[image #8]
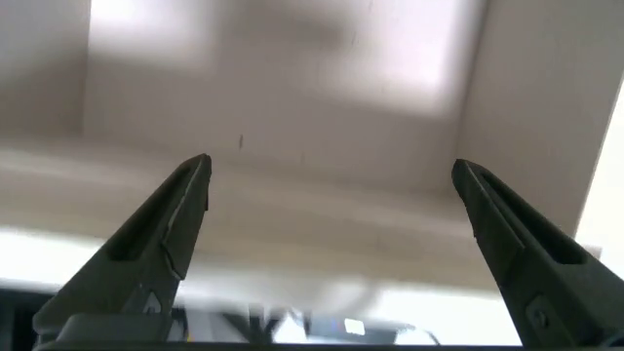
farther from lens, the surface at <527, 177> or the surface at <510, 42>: The surface at <510, 42>.
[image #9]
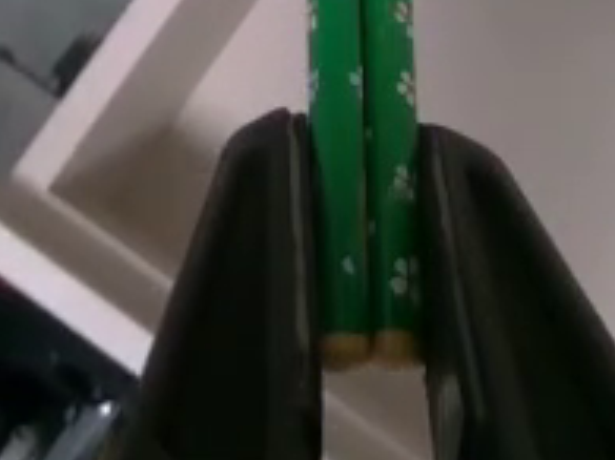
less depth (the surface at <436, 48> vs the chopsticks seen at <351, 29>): The chopsticks seen at <351, 29>.
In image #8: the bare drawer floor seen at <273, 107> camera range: 11.0 inches.
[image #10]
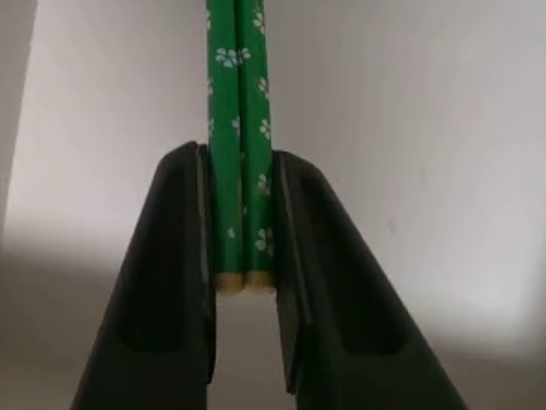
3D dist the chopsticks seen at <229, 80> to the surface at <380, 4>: 8.5 inches.
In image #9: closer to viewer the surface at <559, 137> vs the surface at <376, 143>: The surface at <376, 143>.
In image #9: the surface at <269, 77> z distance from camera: 23.8 inches.
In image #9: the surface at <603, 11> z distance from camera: 23.6 inches.
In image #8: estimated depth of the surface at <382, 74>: 11.2 inches.
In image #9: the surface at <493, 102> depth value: 23.7 inches.
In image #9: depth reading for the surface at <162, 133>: 23.3 inches.
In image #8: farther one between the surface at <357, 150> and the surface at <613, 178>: The surface at <357, 150>.
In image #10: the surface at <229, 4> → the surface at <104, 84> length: 7.6 inches.
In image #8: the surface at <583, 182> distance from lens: 6.6 inches.
